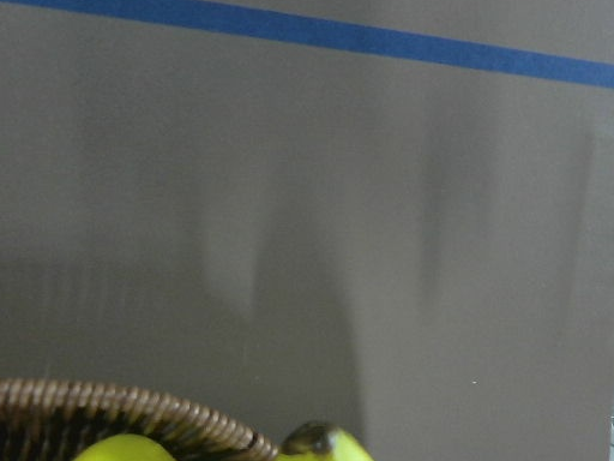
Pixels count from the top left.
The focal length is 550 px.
How far from the camera would you say the spot at pixel column 437, row 453 is? -> 24.6 cm.
Tell me how far into the scene the spot at pixel column 447, row 293 sits, measured from the camera. -> 23.8 cm.
Need the closer of the spot at pixel column 221, row 330 and the spot at pixel column 559, row 394 to the camera. -> The spot at pixel column 221, row 330.
I'm checking: the spot at pixel column 399, row 360 further than 33 cm from the camera? Reply YES or NO. -> NO.
distance from camera to the spot at pixel column 30, row 89? -> 18.7 cm.
